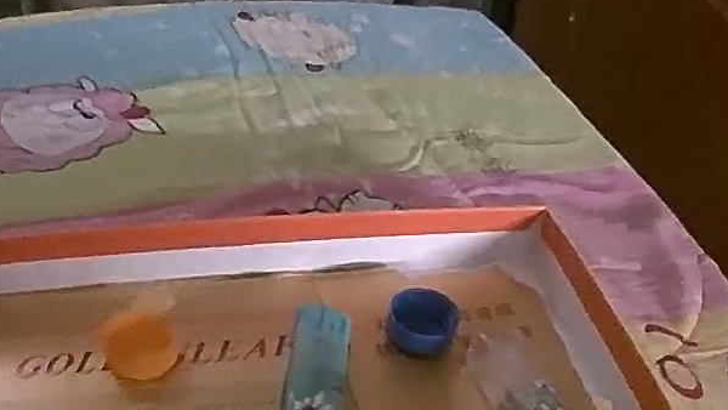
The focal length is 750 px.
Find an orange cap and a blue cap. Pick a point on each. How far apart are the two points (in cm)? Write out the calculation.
Orange cap: at (138, 348), depth ≈ 28.4 cm
Blue cap: at (420, 324), depth ≈ 31.1 cm
Difference across the image ≈ 11.3 cm
Depth difference = 31.1 - 28.4 = 2.7 cm
Total distance = √(difference across the image² + depth difference²) = √(11.3² + 2.7²) = 11.6 cm
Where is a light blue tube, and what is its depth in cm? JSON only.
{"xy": [314, 391], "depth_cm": 27.3}
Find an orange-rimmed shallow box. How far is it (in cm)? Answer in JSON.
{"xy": [636, 382], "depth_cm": 28.4}
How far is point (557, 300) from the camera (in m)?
0.333
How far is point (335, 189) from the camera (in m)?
0.392
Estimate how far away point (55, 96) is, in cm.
44.0
